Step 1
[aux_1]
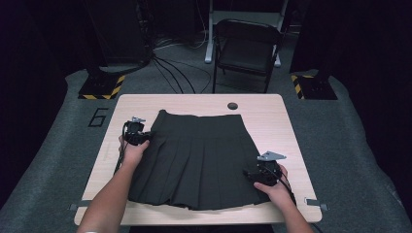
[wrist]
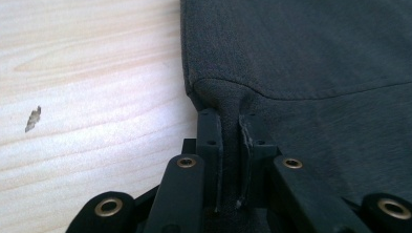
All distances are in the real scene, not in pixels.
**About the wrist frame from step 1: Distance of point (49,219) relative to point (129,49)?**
0.111 m

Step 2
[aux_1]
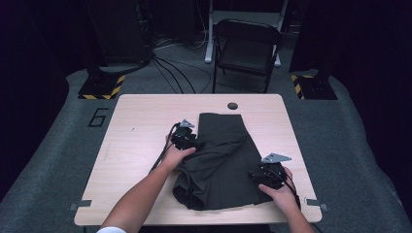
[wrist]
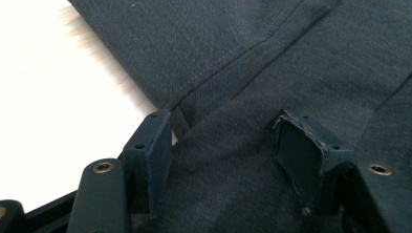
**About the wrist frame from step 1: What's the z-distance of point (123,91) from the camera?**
0.144 m

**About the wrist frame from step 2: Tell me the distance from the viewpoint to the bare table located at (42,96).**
0.138 m

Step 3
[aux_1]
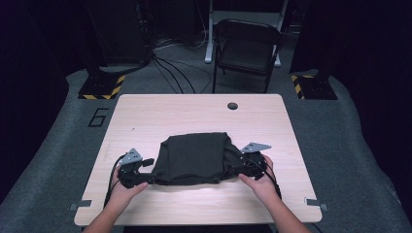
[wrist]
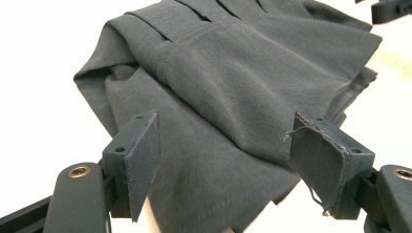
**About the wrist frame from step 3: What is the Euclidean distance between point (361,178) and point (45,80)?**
0.232 m

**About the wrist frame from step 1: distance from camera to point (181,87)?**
0.149 m

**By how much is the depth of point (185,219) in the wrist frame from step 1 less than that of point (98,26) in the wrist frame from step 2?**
0.102 m

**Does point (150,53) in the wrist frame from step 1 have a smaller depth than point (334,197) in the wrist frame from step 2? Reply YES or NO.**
NO

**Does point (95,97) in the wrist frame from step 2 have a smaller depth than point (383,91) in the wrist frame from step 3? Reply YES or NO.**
YES

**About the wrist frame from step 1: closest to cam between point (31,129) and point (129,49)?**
point (31,129)

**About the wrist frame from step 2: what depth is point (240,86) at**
0.137 m

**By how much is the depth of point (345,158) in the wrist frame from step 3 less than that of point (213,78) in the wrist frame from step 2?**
0.059 m

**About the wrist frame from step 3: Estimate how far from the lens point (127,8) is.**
0.286 m

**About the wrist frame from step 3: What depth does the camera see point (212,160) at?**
0.140 m

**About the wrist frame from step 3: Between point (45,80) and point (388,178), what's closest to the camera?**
point (388,178)

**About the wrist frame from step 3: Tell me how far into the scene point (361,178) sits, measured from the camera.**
0.068 m

